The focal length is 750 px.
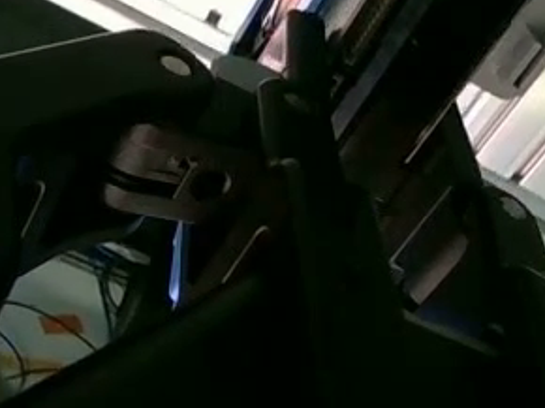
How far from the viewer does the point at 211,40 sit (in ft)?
1.574

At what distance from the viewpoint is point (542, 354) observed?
89 millimetres

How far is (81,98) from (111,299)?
1471mm

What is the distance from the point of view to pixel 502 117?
1.620 ft

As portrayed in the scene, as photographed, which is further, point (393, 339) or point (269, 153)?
point (269, 153)

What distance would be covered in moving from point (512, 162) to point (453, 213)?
0.405 m

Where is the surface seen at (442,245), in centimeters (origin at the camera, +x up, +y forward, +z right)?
(-0.7, 13.0, 3.0)

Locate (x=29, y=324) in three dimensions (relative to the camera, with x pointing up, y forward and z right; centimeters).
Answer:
(-25.3, 161.2, -51.4)

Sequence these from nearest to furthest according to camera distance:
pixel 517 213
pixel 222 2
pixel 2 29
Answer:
pixel 517 213, pixel 222 2, pixel 2 29

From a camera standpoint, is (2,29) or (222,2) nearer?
(222,2)

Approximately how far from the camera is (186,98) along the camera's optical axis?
109 mm

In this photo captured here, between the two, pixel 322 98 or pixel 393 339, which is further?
pixel 322 98

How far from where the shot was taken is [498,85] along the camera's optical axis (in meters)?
0.464

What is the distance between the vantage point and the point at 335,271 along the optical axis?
8.7cm

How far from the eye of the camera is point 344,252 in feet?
0.296

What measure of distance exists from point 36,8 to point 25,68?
1.344 metres

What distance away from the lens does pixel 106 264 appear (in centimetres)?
145.9

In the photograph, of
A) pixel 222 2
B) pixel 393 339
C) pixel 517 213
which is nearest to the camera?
pixel 393 339

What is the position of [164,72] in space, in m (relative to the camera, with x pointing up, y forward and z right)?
(0.020, 0.110, -0.016)

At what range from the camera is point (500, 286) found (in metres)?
0.105

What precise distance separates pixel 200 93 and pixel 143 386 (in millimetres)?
51

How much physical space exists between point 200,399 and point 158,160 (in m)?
0.044

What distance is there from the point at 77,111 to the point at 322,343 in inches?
1.73
